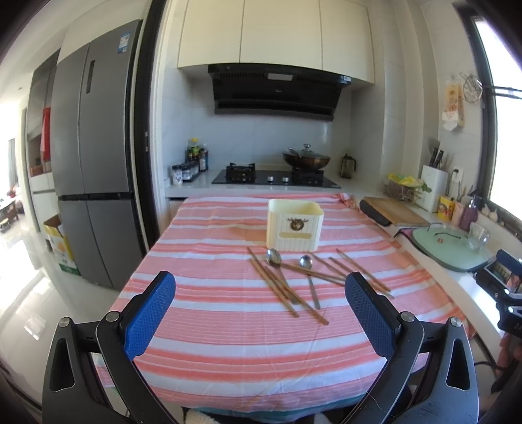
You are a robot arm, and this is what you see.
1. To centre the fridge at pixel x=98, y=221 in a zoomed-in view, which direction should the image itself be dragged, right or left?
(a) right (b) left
a
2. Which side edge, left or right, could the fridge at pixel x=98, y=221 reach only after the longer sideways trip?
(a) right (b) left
a
